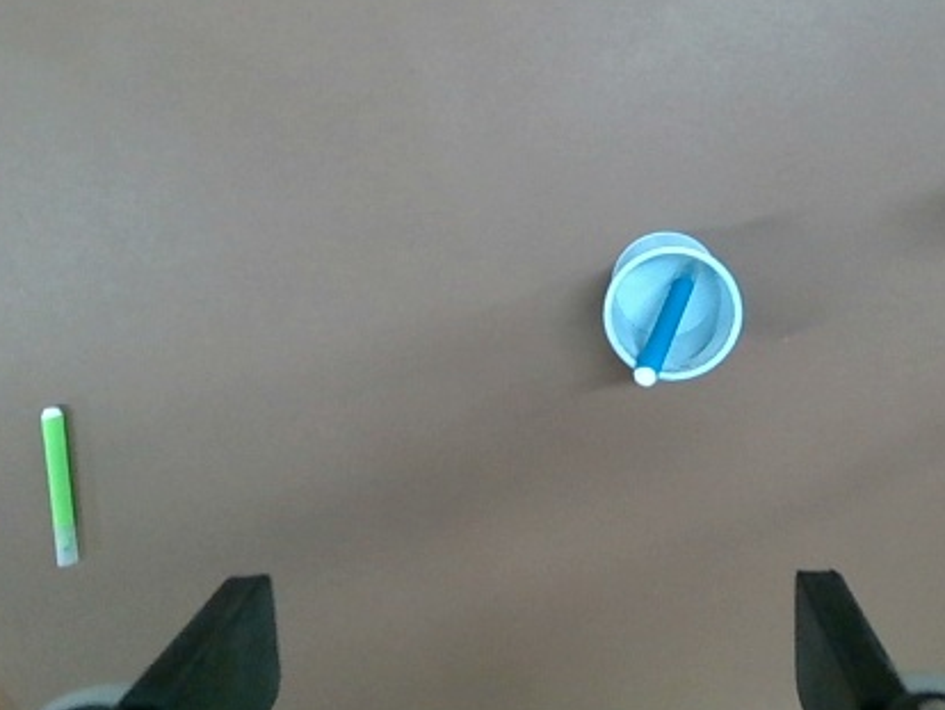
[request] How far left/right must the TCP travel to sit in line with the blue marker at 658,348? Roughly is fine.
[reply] Right 6cm
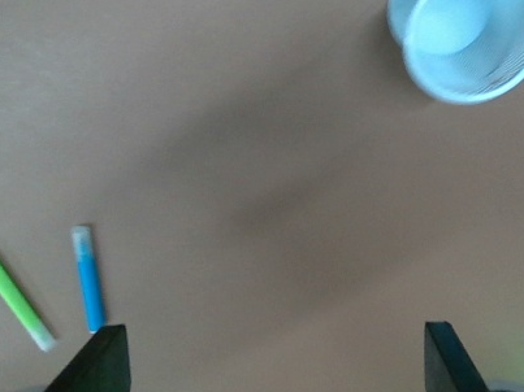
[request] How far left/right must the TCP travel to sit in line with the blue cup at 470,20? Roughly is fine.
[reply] Right 14cm
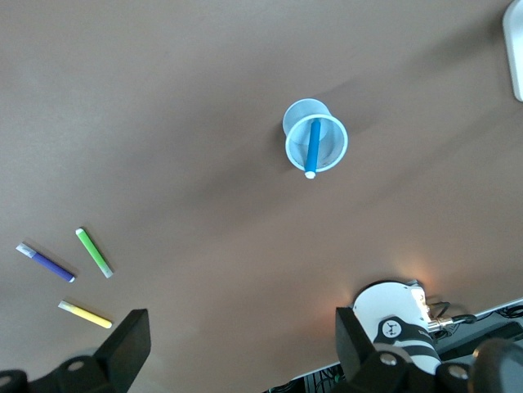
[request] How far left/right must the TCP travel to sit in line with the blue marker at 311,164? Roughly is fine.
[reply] Right 9cm
